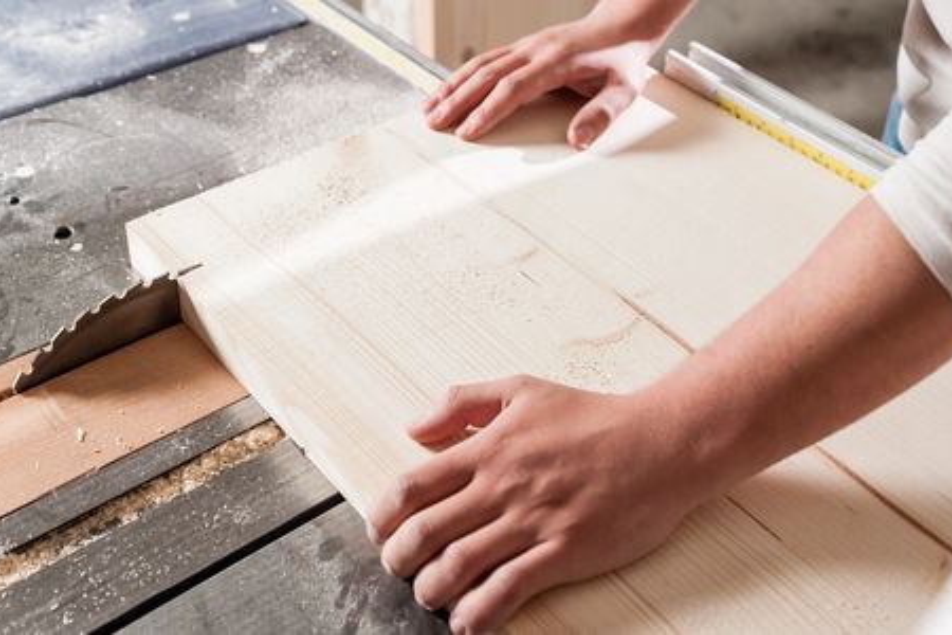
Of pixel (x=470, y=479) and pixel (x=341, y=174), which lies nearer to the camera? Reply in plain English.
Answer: Pixel (x=470, y=479) is closer to the camera.
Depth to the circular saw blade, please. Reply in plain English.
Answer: The circular saw blade sits about 104.8 centimeters away.
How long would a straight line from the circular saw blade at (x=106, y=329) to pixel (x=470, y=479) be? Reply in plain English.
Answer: They're about 27.4 centimeters apart.
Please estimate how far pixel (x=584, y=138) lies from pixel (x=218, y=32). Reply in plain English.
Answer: Just about 36.2 centimeters.
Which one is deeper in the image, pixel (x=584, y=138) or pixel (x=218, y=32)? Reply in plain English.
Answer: Pixel (x=218, y=32) is the more distant one.
